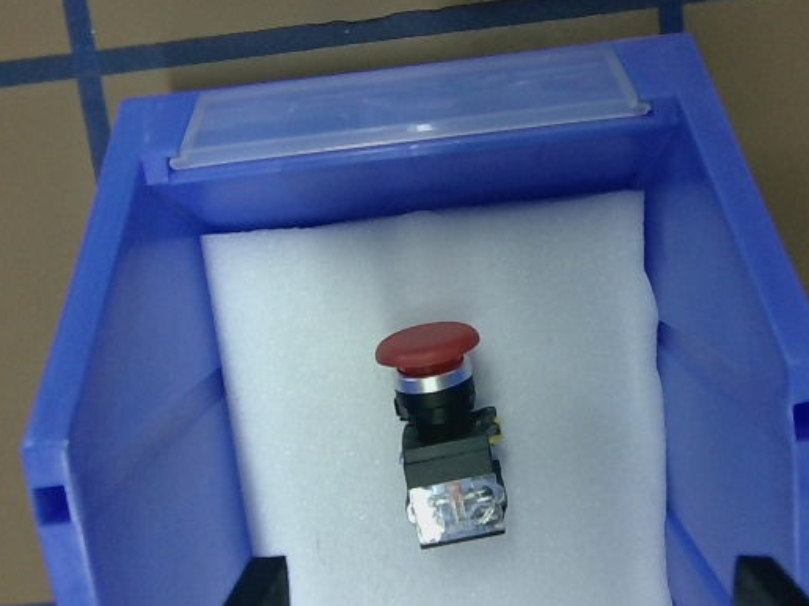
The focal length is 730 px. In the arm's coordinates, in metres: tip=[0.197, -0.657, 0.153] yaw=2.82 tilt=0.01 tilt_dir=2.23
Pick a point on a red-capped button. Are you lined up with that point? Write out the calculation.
Red-capped button: at (423, 350)
Going straight down, the gripper lands at: (494, 434)
Offset right in the picture ≈ -0.024 m
Offset up in the picture ≈ 0.034 m
Picture right, in the arm's axes = (cos(yaw), sin(yaw)) = (cos(2.82), sin(2.82)) = (-0.949, 0.316)
Picture up, in the arm's axes = (-sin(yaw), cos(yaw)) = (-0.316, -0.949)
Move = offset right × picture right + offset up × picture up = -0.024 × (-0.949, 0.316) + 0.034 × (-0.316, -0.949) = (0.012, -0.040) m
Goal = tip + move = (0.197, -0.657) + (0.012, -0.040) = (0.209, -0.697) m
Distance to move = √(0.012² + (-0.040)²) = 0.042 m
Lined up (within 0.02 m)? 0.042 ≥ 0.02, so no
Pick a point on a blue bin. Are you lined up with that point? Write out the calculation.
Blue bin: at (131, 468)
Going straight down, the gripper lands at: (494, 434)
Offset right in the picture ≈ -0.107 m
Offset up in the picture ≈ 0.009 m (as if seen from straight overhead; perspective puts the point's pixel below the landing spot)
Picture right, in the arm's axes = (cos(yaw), sin(yaw)) = (cos(2.82), sin(2.82)) = (-0.949, 0.316)
Picture up, in the arm's axes = (-sin(yaw), cos(yaw)) = (-0.316, -0.949)
Move = offset right × picture right + offset up × picture up = -0.107 × (-0.949, 0.316) + 0.009 × (-0.316, -0.949) = (0.099, -0.042) m
Goal = tip + move = (0.197, -0.657) + (0.099, -0.042) = (0.296, -0.699) m
Distance to move = √(0.099² + (-0.042)²) = 0.108 m
Lined up (within 0.02 m)? 0.108 ≥ 0.02, so no
